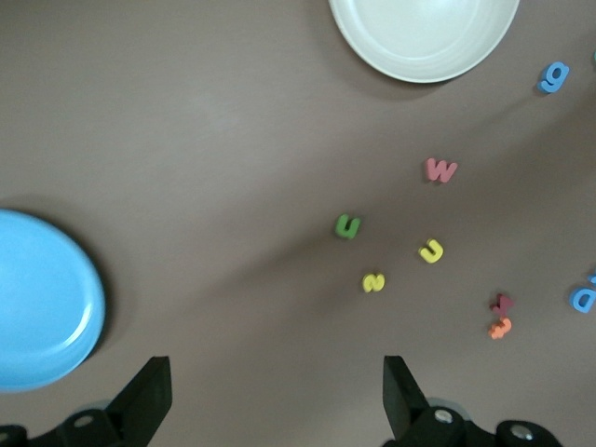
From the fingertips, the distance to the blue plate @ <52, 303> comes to 344 millimeters.
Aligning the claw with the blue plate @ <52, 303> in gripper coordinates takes 260 millimeters left and 39 millimeters down.
